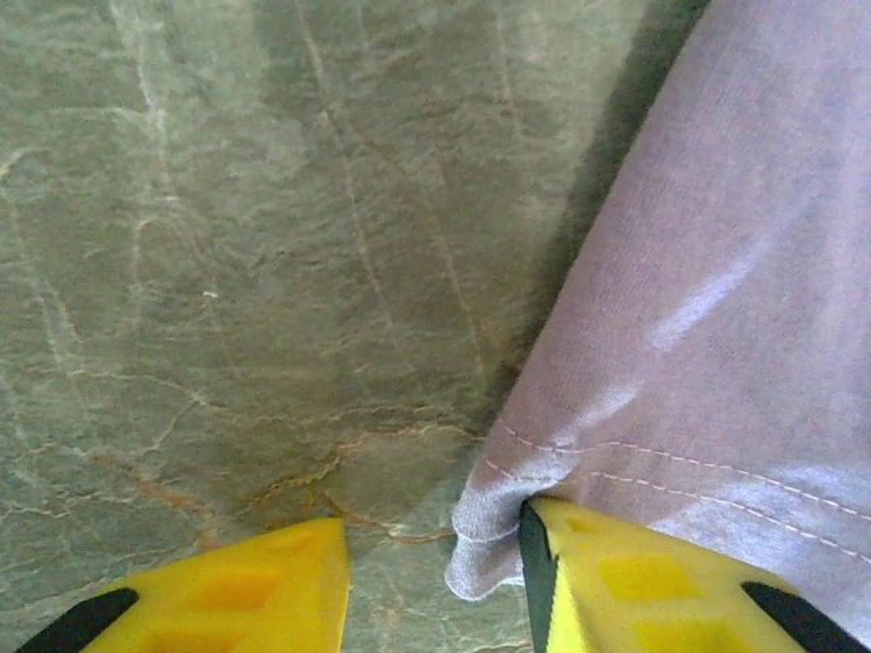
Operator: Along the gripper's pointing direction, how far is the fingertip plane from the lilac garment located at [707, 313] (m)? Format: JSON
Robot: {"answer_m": 0.006}
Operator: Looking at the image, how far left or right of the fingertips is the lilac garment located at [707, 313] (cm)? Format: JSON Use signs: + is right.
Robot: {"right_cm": 4.1}
